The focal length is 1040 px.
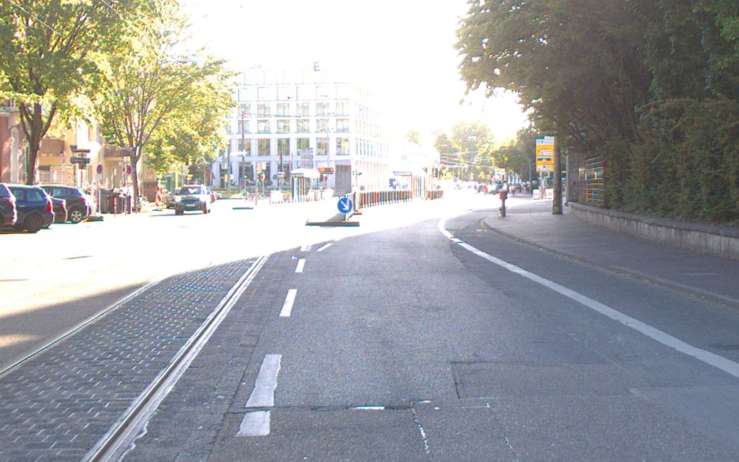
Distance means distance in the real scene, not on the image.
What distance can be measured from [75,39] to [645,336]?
36.1m

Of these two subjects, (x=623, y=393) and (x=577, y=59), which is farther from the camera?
(x=577, y=59)

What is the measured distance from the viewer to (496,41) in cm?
3243

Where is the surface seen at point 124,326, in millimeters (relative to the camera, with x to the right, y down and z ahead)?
(-2727, 1012, 11896)

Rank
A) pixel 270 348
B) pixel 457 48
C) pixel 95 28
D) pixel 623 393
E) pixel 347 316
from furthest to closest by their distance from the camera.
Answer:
pixel 95 28 → pixel 457 48 → pixel 347 316 → pixel 270 348 → pixel 623 393

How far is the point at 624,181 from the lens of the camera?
1454 inches

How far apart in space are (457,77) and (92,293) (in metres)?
24.3

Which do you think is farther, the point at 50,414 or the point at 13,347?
the point at 13,347

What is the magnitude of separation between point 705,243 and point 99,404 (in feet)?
56.6

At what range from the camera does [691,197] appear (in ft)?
83.9

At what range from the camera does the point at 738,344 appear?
10.6 metres

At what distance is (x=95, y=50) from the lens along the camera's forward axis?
130 ft

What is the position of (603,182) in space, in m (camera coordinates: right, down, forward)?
(9.00, -1.78, 39.62)

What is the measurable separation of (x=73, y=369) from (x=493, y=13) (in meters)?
26.8

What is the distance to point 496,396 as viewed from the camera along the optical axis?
7955 mm

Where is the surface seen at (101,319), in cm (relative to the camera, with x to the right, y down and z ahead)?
(-318, 100, 1267)

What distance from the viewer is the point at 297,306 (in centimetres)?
1368

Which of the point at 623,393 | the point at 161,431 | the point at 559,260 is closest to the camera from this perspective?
the point at 161,431

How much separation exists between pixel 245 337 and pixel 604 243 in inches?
668

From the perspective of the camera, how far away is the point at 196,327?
11.8 meters

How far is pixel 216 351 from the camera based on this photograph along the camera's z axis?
10111 millimetres

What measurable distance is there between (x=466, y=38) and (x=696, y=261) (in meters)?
15.1

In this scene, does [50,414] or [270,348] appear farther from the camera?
[270,348]
